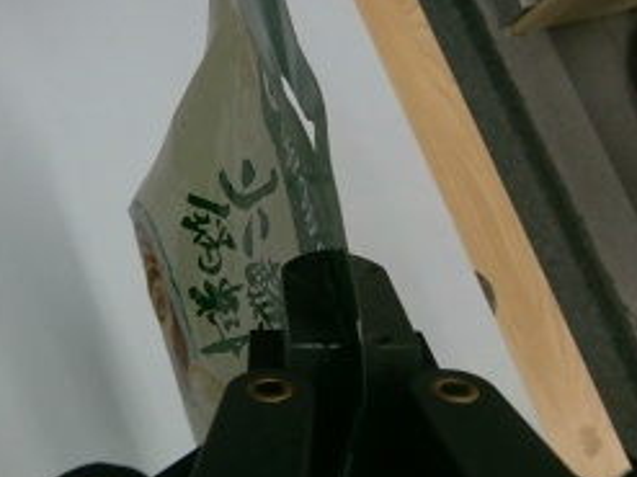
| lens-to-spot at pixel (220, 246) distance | 15.4 centimetres |
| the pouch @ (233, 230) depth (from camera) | 14.3 centimetres |
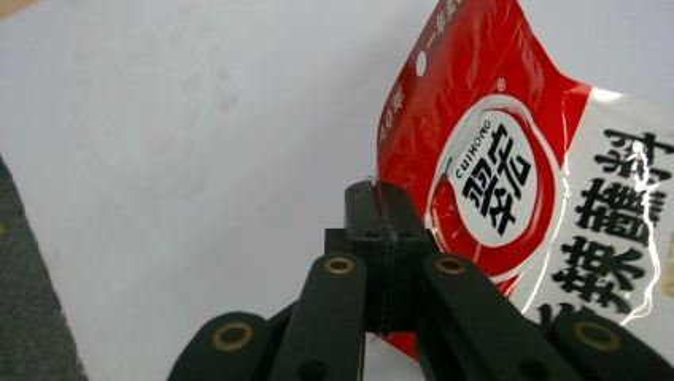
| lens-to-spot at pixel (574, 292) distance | 13.9 centimetres |
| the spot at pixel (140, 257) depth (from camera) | 16.5 centimetres |
